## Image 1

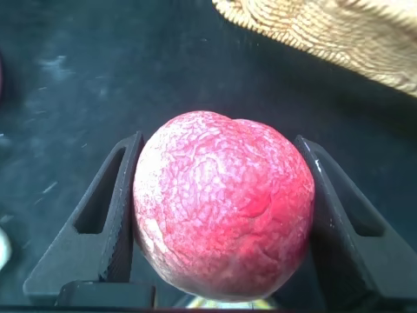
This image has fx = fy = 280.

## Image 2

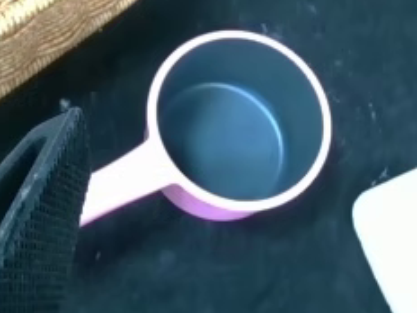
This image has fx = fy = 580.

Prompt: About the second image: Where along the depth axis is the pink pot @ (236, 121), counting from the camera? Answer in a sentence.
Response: That's 318 millimeters.

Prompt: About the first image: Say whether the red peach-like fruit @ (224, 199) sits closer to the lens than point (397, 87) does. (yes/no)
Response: yes

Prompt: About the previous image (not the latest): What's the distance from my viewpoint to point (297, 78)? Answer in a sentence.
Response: The depth is 171 millimeters.

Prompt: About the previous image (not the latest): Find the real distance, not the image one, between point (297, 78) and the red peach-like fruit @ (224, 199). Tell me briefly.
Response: 114 millimeters or so.

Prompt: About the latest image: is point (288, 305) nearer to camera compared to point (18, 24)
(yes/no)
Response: no

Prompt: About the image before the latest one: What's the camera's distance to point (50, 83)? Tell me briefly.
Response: 172 millimeters from the camera.

